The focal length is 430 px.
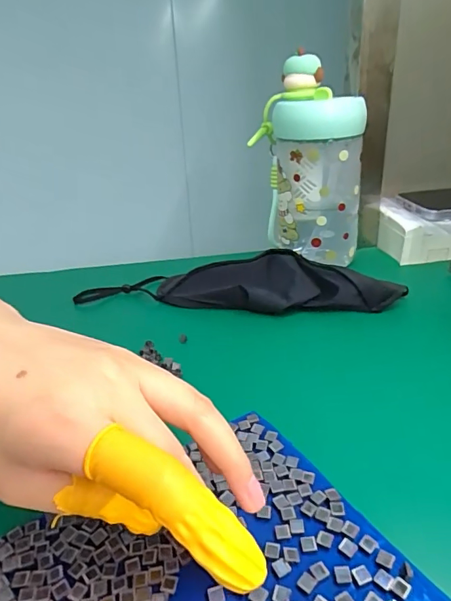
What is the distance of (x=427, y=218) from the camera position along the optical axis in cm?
42.8

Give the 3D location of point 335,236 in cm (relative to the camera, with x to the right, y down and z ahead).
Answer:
(12.2, -7.1, 46.8)

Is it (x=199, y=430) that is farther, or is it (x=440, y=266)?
(x=440, y=266)

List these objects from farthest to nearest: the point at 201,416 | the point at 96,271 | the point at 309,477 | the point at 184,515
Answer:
1. the point at 96,271
2. the point at 309,477
3. the point at 201,416
4. the point at 184,515

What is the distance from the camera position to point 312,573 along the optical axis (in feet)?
0.563

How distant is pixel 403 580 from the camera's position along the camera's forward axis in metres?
0.167

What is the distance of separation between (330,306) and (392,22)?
26.5 centimetres

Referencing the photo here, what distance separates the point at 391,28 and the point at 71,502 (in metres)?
0.438

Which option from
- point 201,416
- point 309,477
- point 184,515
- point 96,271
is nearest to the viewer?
point 184,515

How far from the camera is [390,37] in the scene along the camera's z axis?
37.8 centimetres

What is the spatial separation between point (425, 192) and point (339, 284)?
0.228 metres

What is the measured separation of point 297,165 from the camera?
39.3cm

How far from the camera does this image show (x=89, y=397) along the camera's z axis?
156mm

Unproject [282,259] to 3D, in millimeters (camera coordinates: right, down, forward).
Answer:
(52, -38, 387)

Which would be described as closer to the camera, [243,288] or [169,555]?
[169,555]

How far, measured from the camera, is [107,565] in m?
0.181

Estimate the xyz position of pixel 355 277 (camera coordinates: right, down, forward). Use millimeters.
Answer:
(107, -19, 346)

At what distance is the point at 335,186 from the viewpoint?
16.25 inches

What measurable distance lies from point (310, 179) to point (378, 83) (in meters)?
0.112

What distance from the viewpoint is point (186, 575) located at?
176 mm

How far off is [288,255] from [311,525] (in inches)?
9.52

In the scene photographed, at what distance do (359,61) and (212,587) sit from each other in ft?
1.370
